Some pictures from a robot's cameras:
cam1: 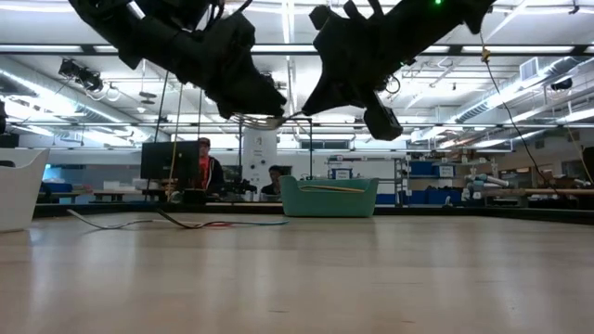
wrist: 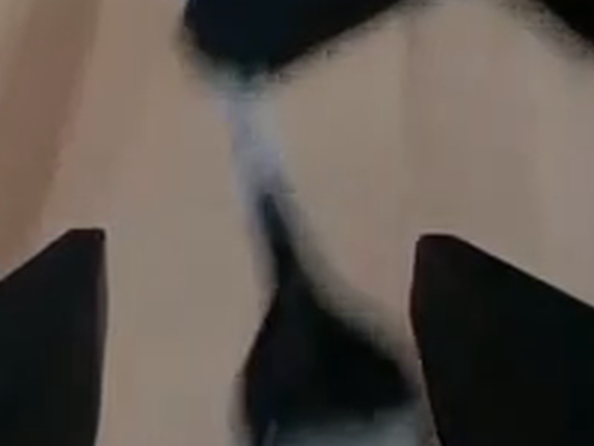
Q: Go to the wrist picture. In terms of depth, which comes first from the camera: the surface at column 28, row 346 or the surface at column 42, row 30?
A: The surface at column 28, row 346
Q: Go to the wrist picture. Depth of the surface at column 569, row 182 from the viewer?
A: 32.8 cm
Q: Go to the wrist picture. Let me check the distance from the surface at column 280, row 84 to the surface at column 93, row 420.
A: 24.8 cm
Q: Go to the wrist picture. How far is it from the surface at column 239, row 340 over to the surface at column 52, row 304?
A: 19.0 cm
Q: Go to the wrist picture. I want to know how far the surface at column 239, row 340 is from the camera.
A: 27.1 cm
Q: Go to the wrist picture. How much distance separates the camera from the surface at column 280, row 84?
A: 33.4 cm
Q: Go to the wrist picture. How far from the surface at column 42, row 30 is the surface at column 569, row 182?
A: 18.7 cm
